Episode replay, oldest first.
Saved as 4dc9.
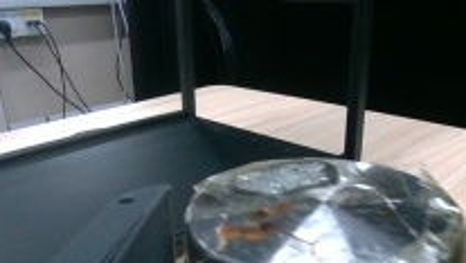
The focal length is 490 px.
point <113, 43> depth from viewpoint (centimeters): 177
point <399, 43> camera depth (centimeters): 104
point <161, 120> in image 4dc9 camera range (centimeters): 58
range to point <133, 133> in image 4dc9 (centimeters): 55
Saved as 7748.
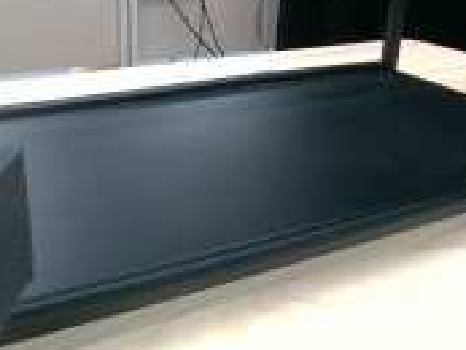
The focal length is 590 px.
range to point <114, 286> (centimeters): 22
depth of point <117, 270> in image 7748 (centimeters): 23
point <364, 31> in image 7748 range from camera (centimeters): 137
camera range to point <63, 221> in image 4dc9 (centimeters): 35
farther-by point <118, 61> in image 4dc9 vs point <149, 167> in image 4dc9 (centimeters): 135
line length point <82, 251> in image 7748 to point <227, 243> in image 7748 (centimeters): 6
